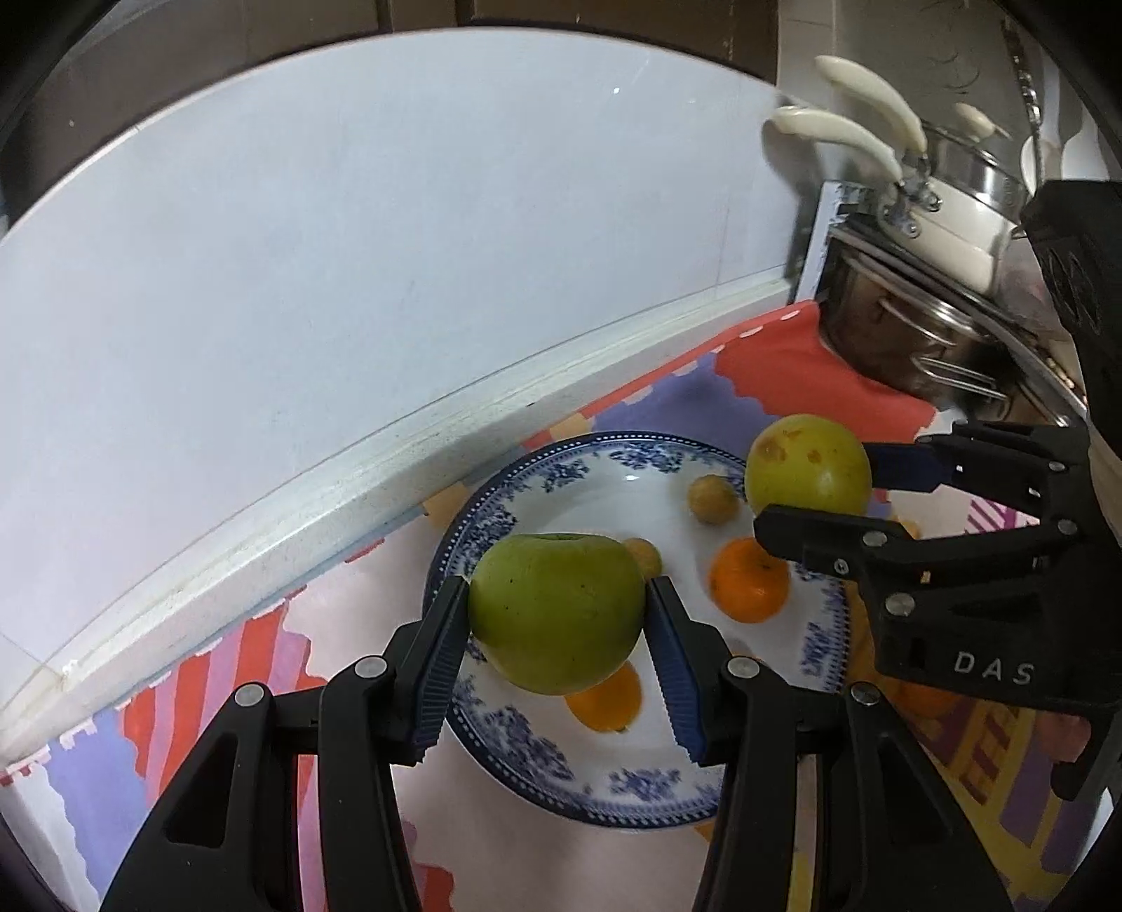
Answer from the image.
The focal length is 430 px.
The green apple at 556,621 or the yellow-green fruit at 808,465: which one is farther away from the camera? the yellow-green fruit
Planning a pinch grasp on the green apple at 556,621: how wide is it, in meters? 0.046 m
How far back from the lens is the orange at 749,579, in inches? 7.1 in
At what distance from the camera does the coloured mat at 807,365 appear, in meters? 0.336 m
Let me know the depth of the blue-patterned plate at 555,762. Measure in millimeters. 152 mm
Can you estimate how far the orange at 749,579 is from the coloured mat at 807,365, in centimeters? 25.8 cm
